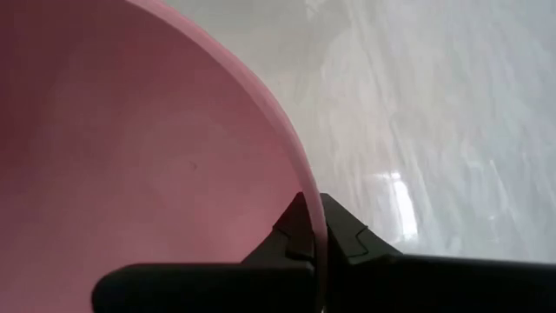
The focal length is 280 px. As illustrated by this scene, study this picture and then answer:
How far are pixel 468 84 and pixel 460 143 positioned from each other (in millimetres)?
48

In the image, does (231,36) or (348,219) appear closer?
(348,219)

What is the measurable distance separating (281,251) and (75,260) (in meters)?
0.130

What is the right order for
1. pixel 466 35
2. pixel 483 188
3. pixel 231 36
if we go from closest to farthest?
pixel 483 188 → pixel 466 35 → pixel 231 36

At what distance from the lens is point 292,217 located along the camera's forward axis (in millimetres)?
80

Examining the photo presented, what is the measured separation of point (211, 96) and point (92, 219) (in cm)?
8.9

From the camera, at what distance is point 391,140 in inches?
7.82

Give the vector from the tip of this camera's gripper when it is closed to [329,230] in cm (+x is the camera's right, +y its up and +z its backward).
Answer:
(0.2, -0.1, 3.5)

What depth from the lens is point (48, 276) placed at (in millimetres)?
135

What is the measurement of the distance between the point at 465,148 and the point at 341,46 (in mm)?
125

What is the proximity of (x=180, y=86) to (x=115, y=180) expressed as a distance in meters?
0.060

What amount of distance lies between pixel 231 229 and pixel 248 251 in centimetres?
1.3

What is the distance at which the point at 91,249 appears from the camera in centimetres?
13.8

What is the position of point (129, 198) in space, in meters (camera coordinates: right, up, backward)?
(-0.073, -0.019, -0.135)

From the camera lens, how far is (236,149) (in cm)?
11.5

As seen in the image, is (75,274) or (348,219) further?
(75,274)

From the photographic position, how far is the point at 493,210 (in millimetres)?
168

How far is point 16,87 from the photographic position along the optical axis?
4.46 inches

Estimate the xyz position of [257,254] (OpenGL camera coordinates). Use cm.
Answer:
(-0.5, -2.1, -6.1)

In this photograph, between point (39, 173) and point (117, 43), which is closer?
point (117, 43)

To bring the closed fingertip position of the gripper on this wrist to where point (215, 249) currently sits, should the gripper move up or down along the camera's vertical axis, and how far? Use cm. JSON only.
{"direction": "down", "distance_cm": 2.4}

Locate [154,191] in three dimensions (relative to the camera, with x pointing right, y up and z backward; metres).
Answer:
(-0.061, -0.016, -0.134)

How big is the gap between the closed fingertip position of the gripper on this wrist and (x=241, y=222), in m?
0.034

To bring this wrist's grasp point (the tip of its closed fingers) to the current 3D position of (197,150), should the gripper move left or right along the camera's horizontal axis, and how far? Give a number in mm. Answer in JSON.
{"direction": "left", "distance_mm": 47}

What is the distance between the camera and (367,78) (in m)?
0.221

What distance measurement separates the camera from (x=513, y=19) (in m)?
0.210

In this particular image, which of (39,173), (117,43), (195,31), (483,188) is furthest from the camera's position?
(483,188)
